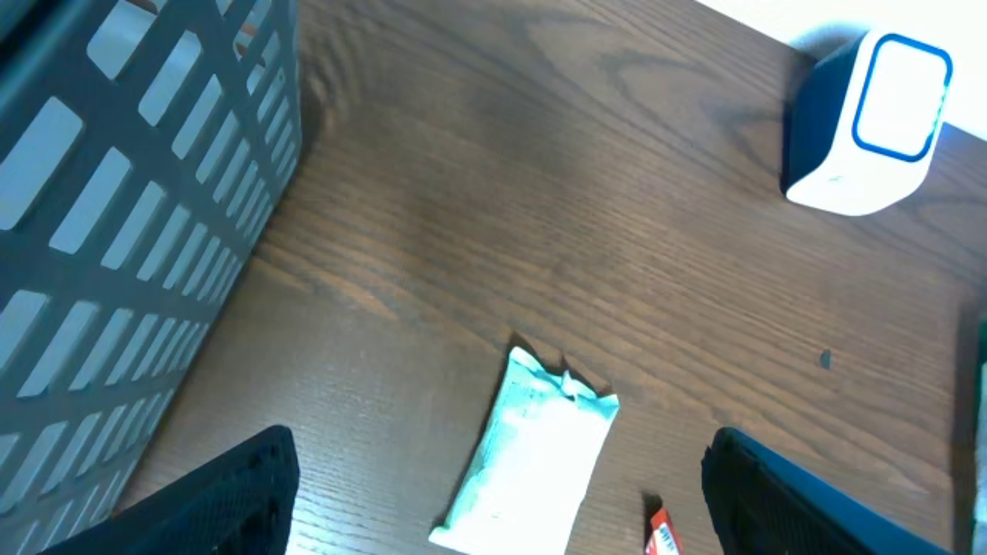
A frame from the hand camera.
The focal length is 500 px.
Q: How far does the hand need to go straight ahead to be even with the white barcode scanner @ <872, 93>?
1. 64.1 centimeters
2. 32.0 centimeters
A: 2
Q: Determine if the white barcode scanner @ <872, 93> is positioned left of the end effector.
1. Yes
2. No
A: 2
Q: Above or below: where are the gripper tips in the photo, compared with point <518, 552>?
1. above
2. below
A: 1
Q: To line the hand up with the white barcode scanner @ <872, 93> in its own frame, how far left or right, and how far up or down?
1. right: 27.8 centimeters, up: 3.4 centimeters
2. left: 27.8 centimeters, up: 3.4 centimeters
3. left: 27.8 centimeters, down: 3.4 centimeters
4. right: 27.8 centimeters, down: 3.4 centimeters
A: 1
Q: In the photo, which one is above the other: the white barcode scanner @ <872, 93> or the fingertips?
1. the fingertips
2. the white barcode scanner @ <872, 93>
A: 2
